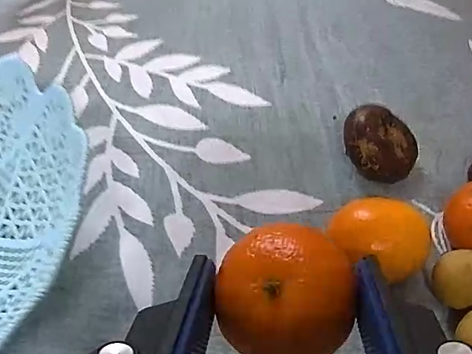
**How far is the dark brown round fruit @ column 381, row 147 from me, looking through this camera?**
22.5 cm.

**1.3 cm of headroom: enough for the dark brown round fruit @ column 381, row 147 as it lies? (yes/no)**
No.

